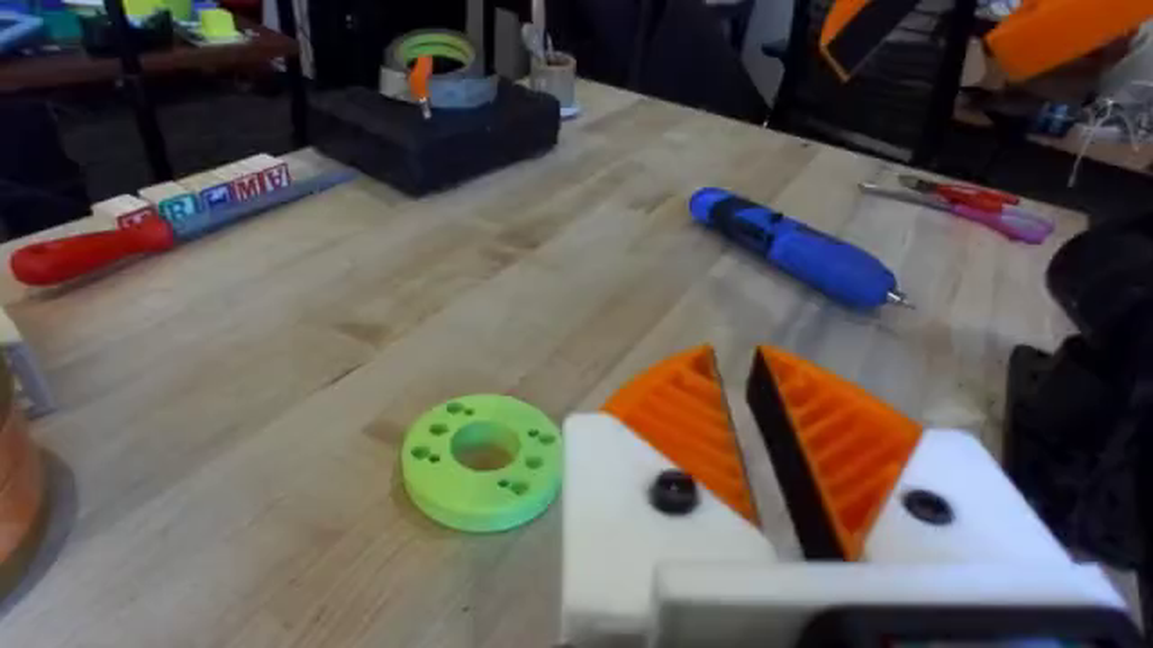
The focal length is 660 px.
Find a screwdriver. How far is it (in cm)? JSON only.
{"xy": [831, 263], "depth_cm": 55.0}
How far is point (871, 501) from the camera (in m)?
0.116
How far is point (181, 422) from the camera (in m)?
0.379
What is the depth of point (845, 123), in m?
1.693
